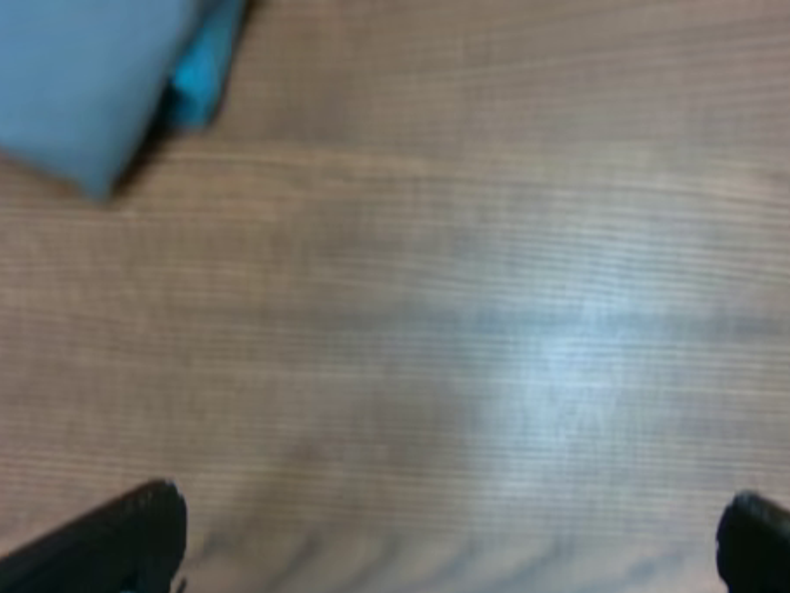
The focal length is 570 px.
Measure how far the grey fabric at pixel (30, 72) is from the gripper's fingertips. Tell me briefly.
=> 21.0 centimeters, roughly.
